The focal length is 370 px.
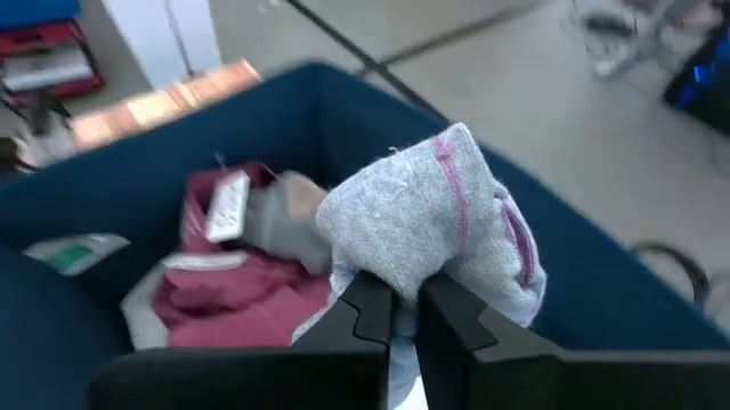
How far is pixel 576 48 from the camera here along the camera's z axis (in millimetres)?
2127

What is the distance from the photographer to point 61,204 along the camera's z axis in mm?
238

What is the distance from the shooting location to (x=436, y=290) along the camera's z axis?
0.263 ft

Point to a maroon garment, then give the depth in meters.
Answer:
[228, 298], 0.233 meters

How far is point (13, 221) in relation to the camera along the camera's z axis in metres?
0.227

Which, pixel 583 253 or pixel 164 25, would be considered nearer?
pixel 583 253

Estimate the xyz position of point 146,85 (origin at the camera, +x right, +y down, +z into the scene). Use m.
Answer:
(-1.012, -0.556, 1.682)

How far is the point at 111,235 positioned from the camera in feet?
0.887

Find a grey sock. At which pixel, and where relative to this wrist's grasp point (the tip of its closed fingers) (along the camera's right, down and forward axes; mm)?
(428,222), offset (5, -15, -17)

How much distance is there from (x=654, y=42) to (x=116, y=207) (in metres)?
2.720

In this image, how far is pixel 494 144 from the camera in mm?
1633

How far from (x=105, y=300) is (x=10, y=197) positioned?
110 millimetres

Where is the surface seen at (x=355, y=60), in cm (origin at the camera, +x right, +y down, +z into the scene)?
(-6.1, -76.4, 192.7)

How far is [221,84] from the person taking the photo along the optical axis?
0.668m

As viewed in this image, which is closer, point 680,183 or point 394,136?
point 394,136

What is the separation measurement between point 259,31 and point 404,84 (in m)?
0.886

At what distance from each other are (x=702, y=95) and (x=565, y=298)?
2151 millimetres

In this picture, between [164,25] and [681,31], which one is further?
[681,31]

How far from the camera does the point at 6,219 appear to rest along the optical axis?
224 mm
